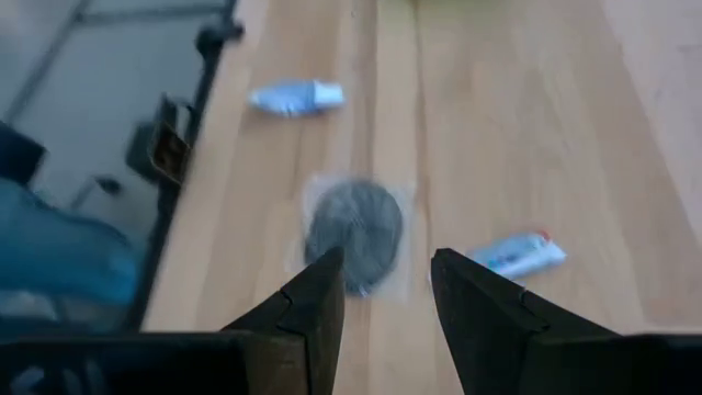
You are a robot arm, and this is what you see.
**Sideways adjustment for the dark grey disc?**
8 mm left

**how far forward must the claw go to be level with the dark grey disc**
171 mm

